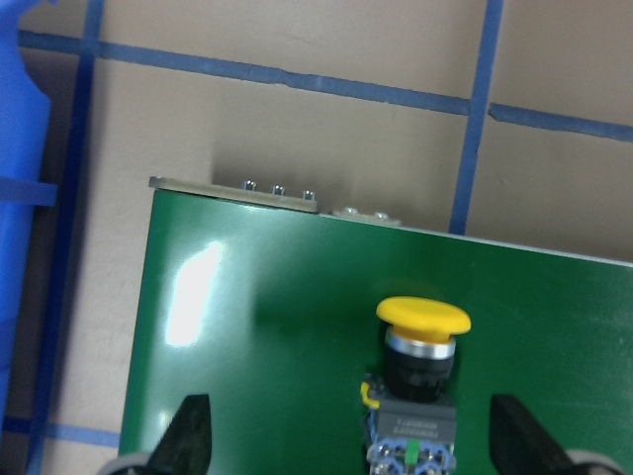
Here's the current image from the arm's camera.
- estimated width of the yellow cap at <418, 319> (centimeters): 2.0
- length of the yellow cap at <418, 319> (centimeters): 4.4
